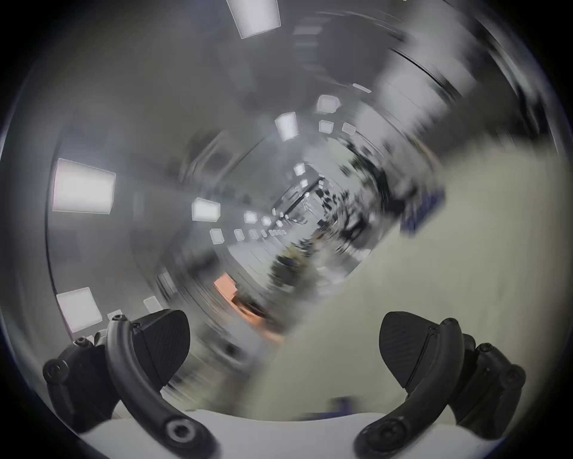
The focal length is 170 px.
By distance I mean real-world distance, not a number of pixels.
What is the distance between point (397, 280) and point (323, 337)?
38.9cm

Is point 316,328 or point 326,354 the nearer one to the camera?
point 326,354

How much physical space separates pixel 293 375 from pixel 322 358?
0.173m

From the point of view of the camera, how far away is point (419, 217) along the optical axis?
2.204 ft

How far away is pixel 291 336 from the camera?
959 mm

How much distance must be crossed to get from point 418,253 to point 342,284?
555 millimetres

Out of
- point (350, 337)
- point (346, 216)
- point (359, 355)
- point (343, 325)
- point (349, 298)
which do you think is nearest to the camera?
point (359, 355)

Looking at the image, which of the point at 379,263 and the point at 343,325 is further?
the point at 379,263

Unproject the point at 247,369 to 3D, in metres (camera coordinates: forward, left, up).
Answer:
(2.234, 0.674, -2.398)

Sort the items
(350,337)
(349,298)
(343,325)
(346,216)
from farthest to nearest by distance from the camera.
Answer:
(346,216) → (349,298) → (343,325) → (350,337)

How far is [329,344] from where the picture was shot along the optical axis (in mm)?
551

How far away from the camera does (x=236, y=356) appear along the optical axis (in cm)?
230.1

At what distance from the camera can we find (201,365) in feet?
7.256

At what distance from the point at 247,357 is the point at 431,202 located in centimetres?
309.4

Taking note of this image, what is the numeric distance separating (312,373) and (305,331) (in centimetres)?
40.3

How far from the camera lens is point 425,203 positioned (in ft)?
2.198

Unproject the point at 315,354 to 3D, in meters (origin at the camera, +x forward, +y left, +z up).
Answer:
(0.571, -0.117, -0.510)

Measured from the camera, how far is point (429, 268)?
1.302 feet

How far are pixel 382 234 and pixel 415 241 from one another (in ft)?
7.226

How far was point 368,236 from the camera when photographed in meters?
3.168

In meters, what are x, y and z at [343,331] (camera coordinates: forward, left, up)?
(0.552, -0.219, -0.385)

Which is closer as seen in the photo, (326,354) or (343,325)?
(326,354)

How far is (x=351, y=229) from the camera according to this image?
159.46 inches
